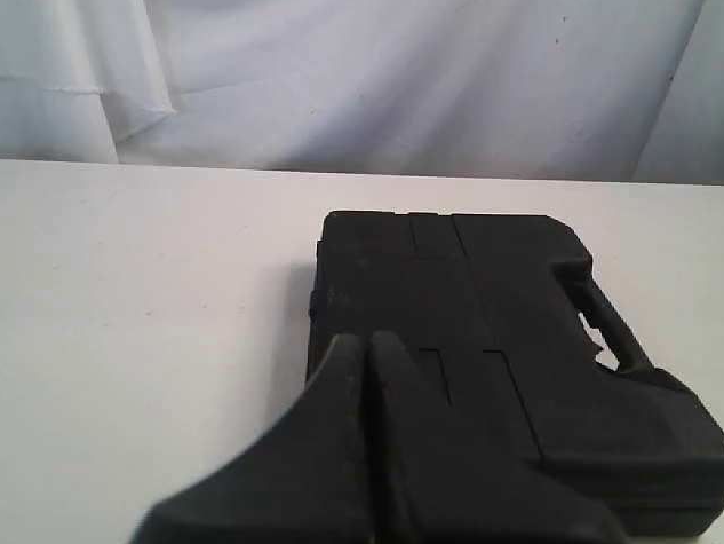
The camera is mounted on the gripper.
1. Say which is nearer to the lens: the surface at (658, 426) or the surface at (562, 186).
The surface at (658, 426)
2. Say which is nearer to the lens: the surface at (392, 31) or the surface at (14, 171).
The surface at (14, 171)
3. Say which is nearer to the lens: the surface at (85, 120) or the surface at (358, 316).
The surface at (358, 316)
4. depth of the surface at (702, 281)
Approx. 51.2 centimeters
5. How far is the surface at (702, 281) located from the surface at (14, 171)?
Approx. 74.2 centimeters
